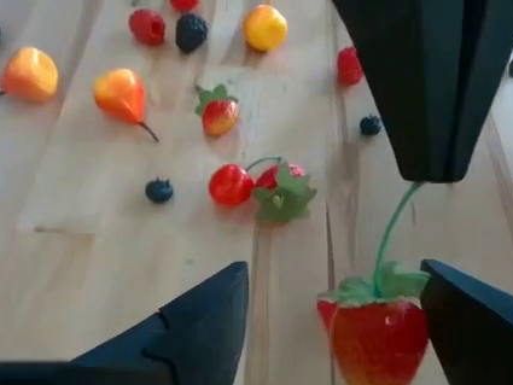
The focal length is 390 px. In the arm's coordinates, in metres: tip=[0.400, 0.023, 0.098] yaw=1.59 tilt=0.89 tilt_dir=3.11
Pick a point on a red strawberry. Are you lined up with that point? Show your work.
Red strawberry: pixel (374, 344)
Going straight down, the gripper lands at: (310, 357)
Offset right in the picture ≈ 0.005 m
Offset up in the picture ≈ -0.020 m (measured parallel to the ground, though from here the point appears above the landing spot)
Picture right, in the arm's axes = (cos(yaw), sin(yaw)) = (cos(1.59), sin(1.59)) = (-0.019, 1.000)
Picture up, in the arm's axes = (-sin(yaw), cos(yaw)) = (-1.000, -0.019)
Move = offset right * picture right + offset up * picture up = 0.005 * (-0.019, 1.000) + (-0.020) * (-1.000, -0.019) = (0.020, 0.005) m
Goal = tip + move = (0.400, 0.023) + (0.020, 0.005) = (0.420, 0.028) m
Distance to move = sqrt(0.020^2 + 0.005^2) = 0.021 m
Lined up (within 0.02 m)? 0.021 >= 0.02, so no
